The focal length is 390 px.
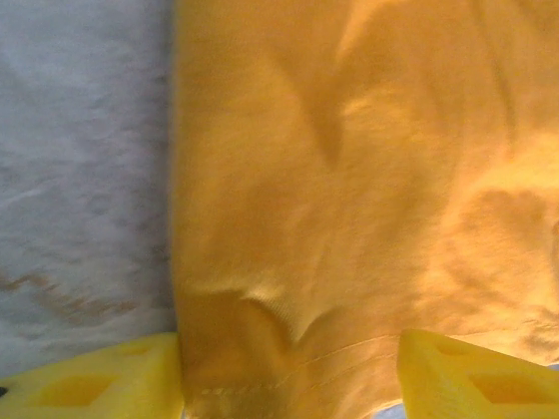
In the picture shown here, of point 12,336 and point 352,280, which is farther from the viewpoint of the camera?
point 352,280

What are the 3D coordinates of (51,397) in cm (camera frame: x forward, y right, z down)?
(6.6, -3.8, 3.2)

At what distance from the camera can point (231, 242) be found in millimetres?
85

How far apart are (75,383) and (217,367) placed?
30 millimetres

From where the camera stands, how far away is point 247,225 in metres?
0.086

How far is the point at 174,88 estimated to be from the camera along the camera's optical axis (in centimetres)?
7.5

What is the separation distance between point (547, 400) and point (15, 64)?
0.101 metres

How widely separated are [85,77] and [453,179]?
3.50 inches

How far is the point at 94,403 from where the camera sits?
6.1 cm

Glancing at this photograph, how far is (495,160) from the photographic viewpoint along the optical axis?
10.7cm

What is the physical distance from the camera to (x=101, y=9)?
0.219 feet

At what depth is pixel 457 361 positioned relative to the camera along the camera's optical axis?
2.85 inches

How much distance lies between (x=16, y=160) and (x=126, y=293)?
33mm

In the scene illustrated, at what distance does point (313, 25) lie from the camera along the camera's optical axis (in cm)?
8.1

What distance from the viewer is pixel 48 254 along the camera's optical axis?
0.075 meters

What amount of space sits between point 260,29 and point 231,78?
11mm

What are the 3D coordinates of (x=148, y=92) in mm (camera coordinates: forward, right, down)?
(74, -25, -22)

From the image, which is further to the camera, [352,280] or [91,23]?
[352,280]

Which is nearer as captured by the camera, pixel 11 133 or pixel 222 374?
pixel 11 133

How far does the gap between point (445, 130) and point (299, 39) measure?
0.044 metres

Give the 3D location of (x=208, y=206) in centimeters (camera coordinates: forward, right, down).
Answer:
(8.2, -1.5, -0.1)
